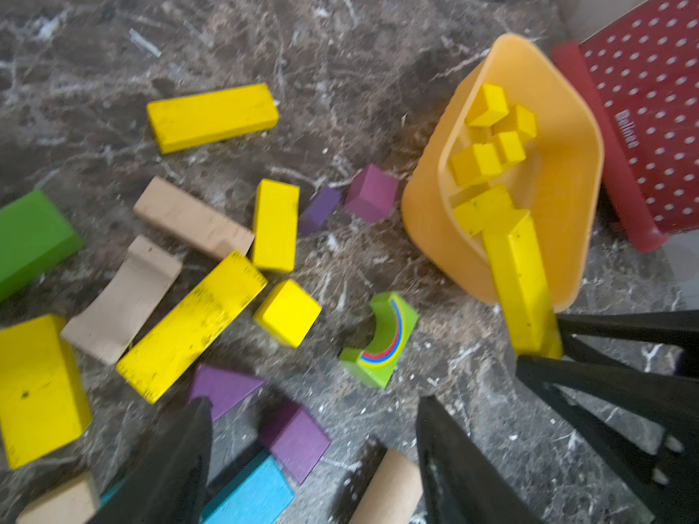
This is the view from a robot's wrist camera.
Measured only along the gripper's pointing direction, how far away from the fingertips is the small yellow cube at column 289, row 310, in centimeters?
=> About 10.6 cm
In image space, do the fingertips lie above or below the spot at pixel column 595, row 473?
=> Above
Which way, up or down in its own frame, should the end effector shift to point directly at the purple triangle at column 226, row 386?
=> Down
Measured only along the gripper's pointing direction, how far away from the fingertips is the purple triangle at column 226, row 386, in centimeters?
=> About 6.8 cm
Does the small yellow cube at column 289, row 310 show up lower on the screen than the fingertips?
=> No
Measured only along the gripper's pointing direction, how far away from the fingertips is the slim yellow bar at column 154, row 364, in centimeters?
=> About 7.3 cm
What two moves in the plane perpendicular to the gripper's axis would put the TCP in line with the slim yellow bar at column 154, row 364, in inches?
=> Left by 3.5 in, down by 2.5 in
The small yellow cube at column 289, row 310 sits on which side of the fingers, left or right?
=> Left
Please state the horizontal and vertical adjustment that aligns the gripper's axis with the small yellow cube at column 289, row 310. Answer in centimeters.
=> Left by 1.5 cm, down by 5.4 cm
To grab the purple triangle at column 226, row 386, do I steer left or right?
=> Left
